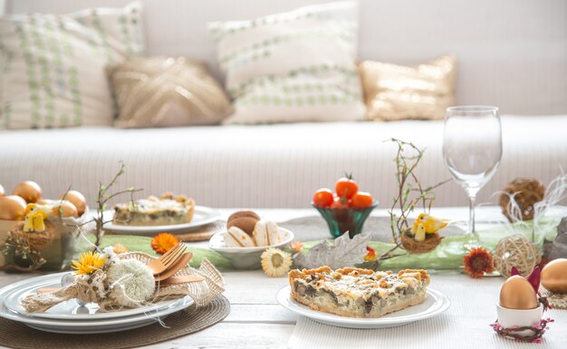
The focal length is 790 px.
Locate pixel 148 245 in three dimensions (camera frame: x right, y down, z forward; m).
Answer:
(-0.23, 0.12, 1.34)

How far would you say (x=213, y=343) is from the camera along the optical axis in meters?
0.93

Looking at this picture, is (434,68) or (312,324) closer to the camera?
(312,324)

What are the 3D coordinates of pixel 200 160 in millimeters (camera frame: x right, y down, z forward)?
(-274, -45, 2619)

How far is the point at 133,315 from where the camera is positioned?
939 mm

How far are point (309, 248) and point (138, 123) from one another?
1.98 m

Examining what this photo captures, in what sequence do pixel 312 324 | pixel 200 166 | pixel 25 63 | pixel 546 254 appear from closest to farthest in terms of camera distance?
1. pixel 312 324
2. pixel 546 254
3. pixel 200 166
4. pixel 25 63

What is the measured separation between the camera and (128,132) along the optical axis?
117 inches

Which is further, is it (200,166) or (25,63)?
(25,63)

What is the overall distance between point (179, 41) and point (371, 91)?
0.89 m

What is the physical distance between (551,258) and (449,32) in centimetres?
226

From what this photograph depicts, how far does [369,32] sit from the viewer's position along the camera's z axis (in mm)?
3377

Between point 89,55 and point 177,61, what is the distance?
362mm

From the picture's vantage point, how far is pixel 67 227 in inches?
48.7

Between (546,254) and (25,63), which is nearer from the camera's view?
(546,254)

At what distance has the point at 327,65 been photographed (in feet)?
10.4

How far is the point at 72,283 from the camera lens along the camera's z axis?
0.98 meters

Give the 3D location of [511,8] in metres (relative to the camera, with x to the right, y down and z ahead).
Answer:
(0.96, -0.70, 3.32)

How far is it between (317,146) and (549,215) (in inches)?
50.9

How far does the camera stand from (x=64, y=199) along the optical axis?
138cm

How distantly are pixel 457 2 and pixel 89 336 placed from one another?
273 centimetres

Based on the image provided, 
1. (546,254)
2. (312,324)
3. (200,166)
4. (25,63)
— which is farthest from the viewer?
(25,63)

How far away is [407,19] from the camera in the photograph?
3355mm
